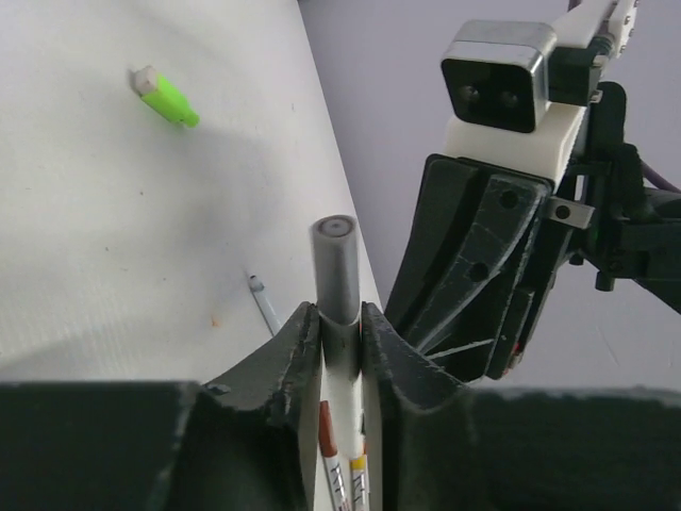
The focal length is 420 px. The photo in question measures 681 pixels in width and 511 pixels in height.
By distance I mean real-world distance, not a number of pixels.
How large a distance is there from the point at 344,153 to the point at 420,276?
0.49m

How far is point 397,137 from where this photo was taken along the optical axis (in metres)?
0.63

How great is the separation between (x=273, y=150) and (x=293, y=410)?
334 millimetres

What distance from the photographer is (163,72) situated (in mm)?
239

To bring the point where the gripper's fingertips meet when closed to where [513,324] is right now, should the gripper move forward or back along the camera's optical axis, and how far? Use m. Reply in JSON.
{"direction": "forward", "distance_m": 0.049}

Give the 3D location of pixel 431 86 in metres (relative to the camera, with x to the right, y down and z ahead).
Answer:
(0.132, -0.252, 0.605)

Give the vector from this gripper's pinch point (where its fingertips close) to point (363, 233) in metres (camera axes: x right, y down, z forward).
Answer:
(0.035, -0.059, 0.507)

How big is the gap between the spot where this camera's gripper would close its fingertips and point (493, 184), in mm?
86

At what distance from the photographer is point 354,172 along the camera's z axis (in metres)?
0.65

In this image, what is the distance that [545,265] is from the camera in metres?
0.20

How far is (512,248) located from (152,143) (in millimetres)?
182

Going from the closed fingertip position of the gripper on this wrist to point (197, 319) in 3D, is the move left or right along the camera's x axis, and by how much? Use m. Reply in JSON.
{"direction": "left", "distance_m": 0.074}

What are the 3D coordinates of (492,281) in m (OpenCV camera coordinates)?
(0.070, 0.010, 0.192)

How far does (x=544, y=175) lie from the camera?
0.597ft

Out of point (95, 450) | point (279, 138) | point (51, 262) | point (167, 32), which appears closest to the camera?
point (95, 450)

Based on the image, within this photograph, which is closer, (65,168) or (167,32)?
(65,168)

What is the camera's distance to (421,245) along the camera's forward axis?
19.1 cm

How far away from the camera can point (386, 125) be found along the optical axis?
62.8 centimetres

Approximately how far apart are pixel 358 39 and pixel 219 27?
351 mm

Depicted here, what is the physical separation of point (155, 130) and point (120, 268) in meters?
0.09

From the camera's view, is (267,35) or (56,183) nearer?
(56,183)

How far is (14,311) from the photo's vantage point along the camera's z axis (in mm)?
130

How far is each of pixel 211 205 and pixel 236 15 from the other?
8.49 inches

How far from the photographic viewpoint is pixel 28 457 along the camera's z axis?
3.1 centimetres

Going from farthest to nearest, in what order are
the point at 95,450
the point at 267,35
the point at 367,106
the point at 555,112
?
the point at 367,106 → the point at 267,35 → the point at 555,112 → the point at 95,450

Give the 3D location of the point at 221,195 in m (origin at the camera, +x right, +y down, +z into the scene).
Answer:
(-0.077, -0.041, 0.269)

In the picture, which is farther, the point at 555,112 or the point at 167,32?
the point at 167,32
